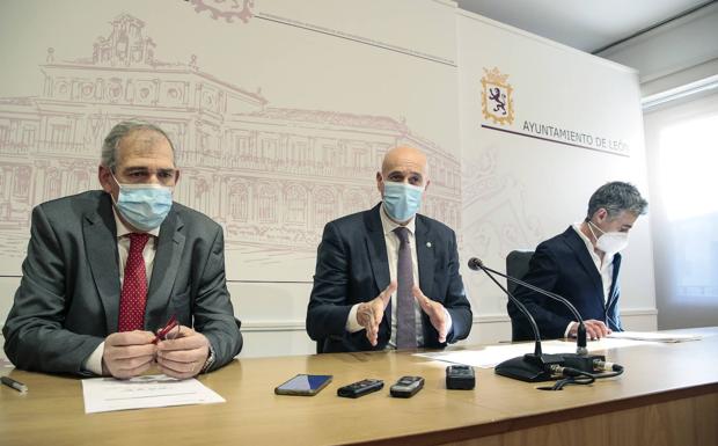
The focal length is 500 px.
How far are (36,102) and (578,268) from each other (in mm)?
2754

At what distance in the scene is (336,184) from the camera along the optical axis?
303 centimetres

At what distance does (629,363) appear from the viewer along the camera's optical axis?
1.45 m

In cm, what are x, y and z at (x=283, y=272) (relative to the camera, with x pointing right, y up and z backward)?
(-43, -28, -283)

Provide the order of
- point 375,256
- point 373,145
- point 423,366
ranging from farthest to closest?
point 373,145 > point 375,256 > point 423,366

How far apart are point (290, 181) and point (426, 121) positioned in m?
1.12

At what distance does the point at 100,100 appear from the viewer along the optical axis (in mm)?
2461

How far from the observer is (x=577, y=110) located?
14.2ft

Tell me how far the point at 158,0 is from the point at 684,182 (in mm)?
4527

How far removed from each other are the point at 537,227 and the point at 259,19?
103 inches

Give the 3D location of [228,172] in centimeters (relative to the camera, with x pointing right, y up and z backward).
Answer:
(-71, 28, -270)

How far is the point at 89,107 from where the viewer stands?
7.99 feet

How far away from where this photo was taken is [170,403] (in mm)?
901

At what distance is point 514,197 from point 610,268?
4.27ft

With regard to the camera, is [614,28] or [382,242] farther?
[614,28]

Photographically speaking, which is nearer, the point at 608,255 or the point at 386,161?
the point at 386,161

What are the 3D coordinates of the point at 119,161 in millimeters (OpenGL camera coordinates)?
(-714, 183, -1486)

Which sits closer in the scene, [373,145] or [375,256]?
[375,256]

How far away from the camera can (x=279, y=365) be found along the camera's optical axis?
4.50 feet

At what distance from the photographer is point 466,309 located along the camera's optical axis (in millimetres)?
1993

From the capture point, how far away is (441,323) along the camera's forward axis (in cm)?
165

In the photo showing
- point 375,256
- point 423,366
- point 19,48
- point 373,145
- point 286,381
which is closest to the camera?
point 286,381

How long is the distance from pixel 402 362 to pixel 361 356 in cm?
19
